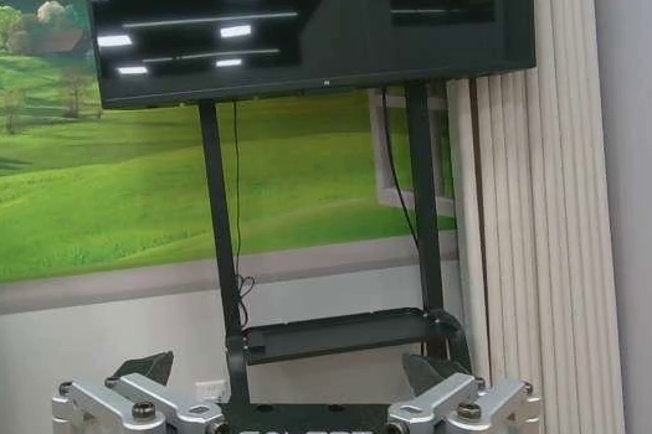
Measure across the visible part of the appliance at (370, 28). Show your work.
Real size ≈ 95.3 cm
Edge pixels: (93, 28), (533, 28)
Size in the image = 533 − 93 = 440 px
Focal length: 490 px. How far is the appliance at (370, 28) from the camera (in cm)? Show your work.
Depth = focal length × real size / size in the image = 490 × 95.3 / 440 = 106.1 cm
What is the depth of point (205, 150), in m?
1.17
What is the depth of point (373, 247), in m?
1.34
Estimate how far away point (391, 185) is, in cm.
132.9
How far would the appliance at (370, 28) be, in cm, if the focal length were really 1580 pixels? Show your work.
Depth = focal length × real size / size in the image = 1580 × 95.3 / 440 = 342.2 cm
